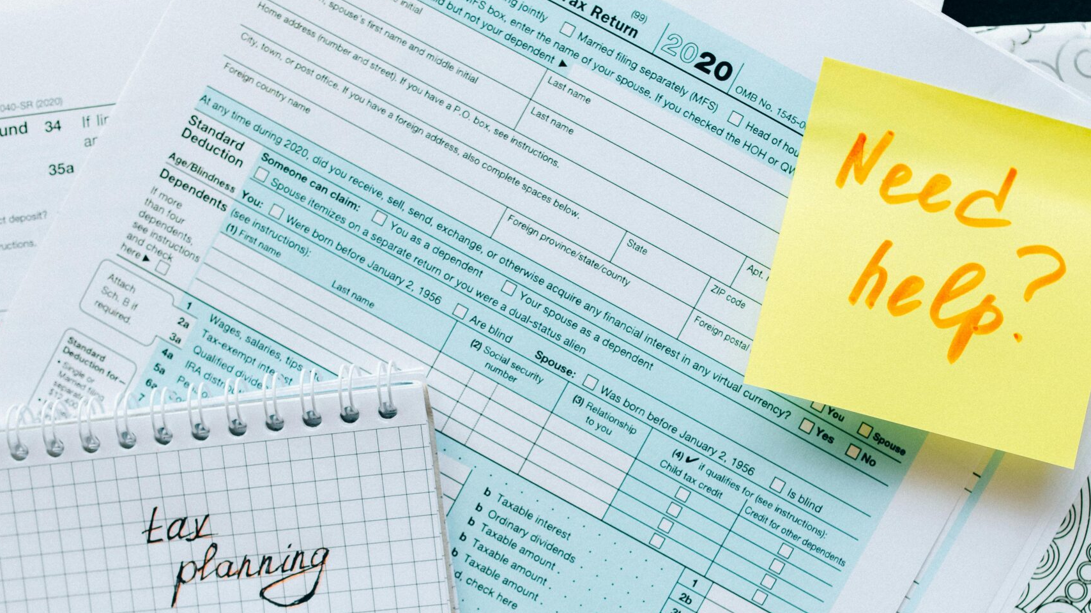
Prompt: how far away is the metal spiral binding at <93, 417> from the yellow sticky note at <945, 263>
Roughly is fine. Answer in a sentence.
Response: The direct distance between the yellow sticky note at <945, 263> and the metal spiral binding at <93, 417> works out to 0.20 m.

